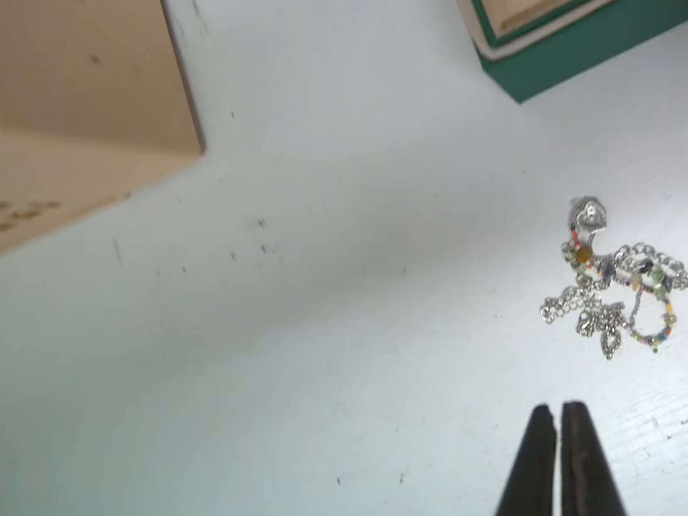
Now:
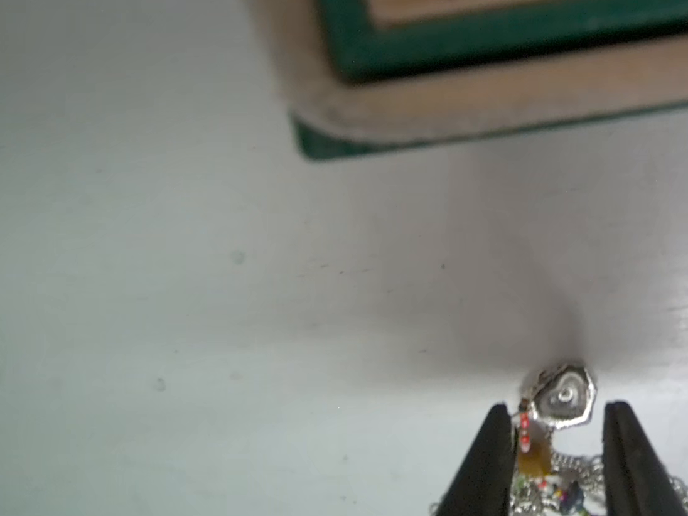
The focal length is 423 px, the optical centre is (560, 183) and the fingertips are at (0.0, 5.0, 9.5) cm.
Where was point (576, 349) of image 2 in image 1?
[592, 190]
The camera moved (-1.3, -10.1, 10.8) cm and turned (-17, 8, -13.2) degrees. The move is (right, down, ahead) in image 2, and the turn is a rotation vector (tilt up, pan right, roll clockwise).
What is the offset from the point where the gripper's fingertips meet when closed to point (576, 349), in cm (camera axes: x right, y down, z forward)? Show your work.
In image 1: (592, 190)
Lens distortion: small
Corrected for the turn = (592, 190) rotated by (17, -8, 13.2) degrees = (545, 63)
Parallax in y = 63 - 349 = -286 px
Pixels from centre = 63 - 183 = -120 px
Depth = (focal length * move down - pixels from centre * move ahead) / parallax = (423 * (-10.1) - (-120) * 10.8) / (-286) = (-4272.3 - (-1296)) / (-286) = -2976.3 / (-286) = 10.4 cm
Right of the camera ≈ 0.4 cm
Down from the camera ≈ 3.8 cm
From the fingertips = (right, down, depth) - fingertips = (0.4, 3.8, 10.4) - (0.0, 5.0, 9.5) = (0.4, -1.2, 0.9) cm
Between the fingers? maybe
